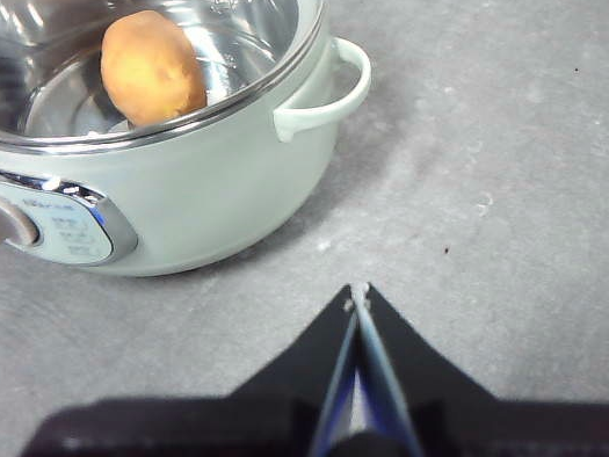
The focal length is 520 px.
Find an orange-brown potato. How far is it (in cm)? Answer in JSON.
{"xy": [152, 75], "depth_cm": 32.6}
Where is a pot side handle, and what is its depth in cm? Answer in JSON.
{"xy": [291, 122], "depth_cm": 28.0}
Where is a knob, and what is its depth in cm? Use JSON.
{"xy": [5, 222], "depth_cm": 26.9}
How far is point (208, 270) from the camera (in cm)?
35.5
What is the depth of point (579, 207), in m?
0.387
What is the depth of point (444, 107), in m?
0.452
